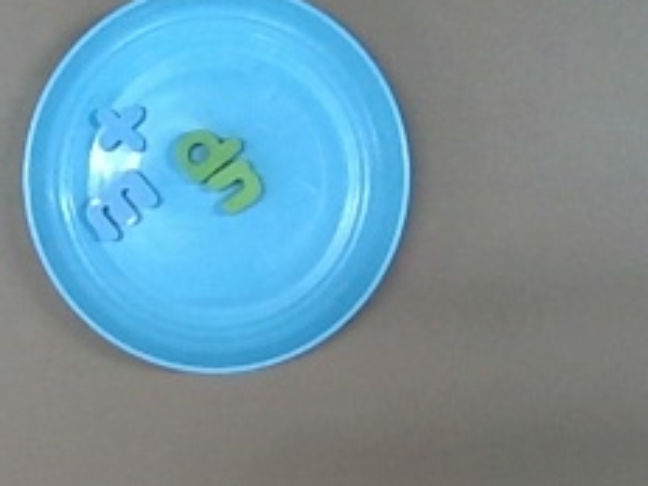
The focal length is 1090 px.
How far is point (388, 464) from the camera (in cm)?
61.5
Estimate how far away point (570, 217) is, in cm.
59.3
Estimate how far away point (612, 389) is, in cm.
60.9
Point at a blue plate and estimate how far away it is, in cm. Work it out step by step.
Pixel: (217, 141)
Opposite edges: (23, 178), (408, 178)
Size in the image = 408 − 23 = 385 px
Physical size ≈ 20.1 cm
Depth = focal length × physical size ÷ size in the image = 1090 × 20.1 ÷ 385 = 56.9 cm
